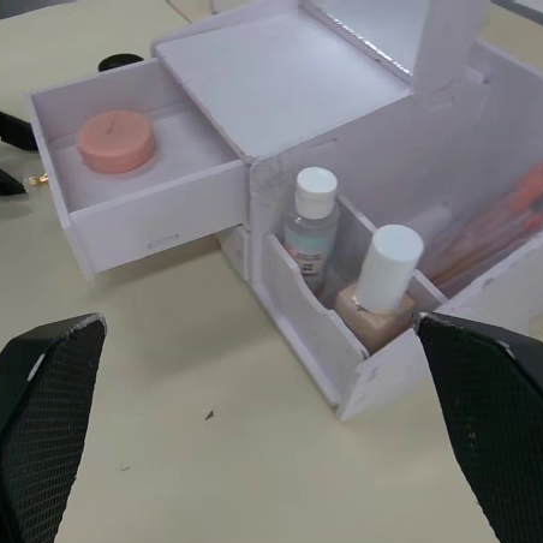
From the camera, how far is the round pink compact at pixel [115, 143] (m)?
Around 0.323 m.
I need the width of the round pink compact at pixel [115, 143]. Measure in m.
Around 0.052 m.
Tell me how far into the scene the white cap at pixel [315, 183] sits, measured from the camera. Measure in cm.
Around 25.7 cm.
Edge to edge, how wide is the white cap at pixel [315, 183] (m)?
Around 0.021 m.
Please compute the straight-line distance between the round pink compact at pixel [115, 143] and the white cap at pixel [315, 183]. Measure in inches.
Around 5.7 in.
